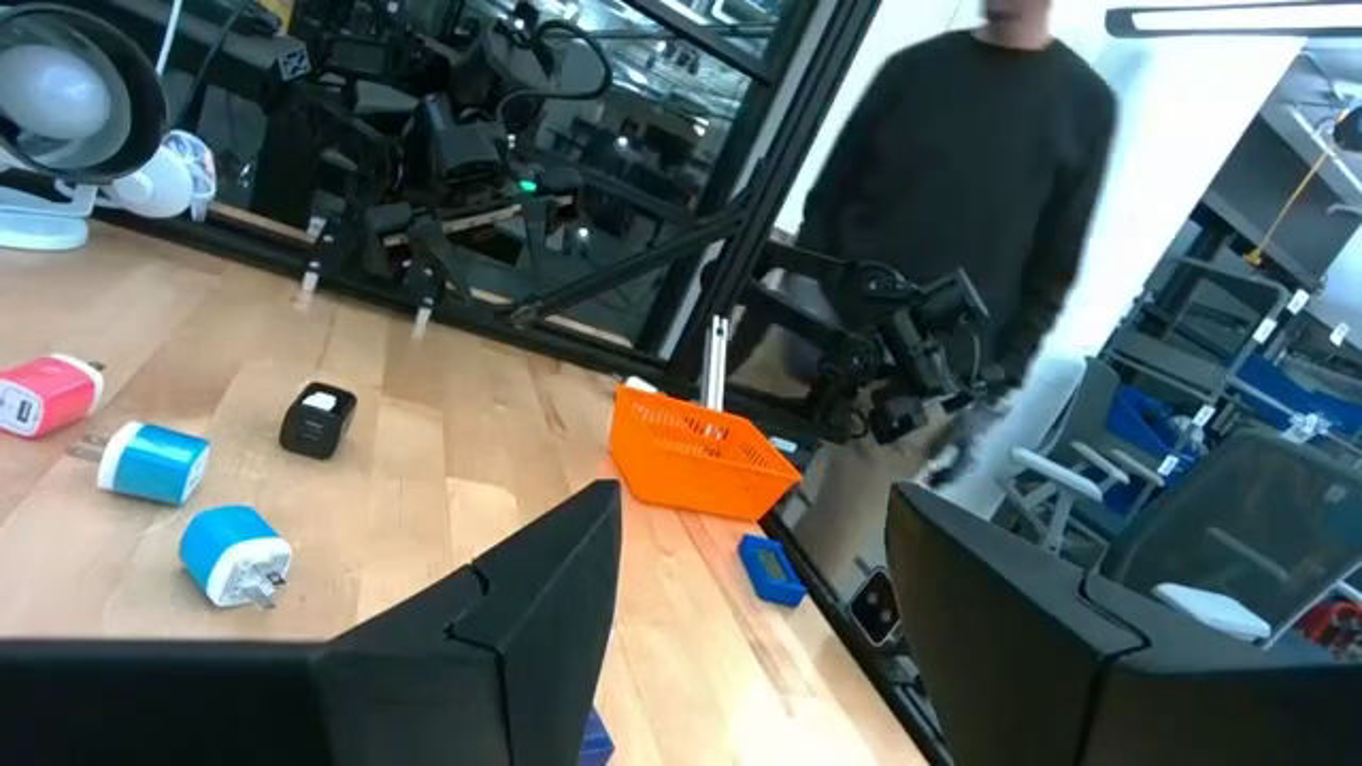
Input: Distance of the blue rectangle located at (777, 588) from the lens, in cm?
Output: 51.0 cm, roughly.
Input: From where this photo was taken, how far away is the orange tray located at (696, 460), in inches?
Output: Approximately 22.1 in.
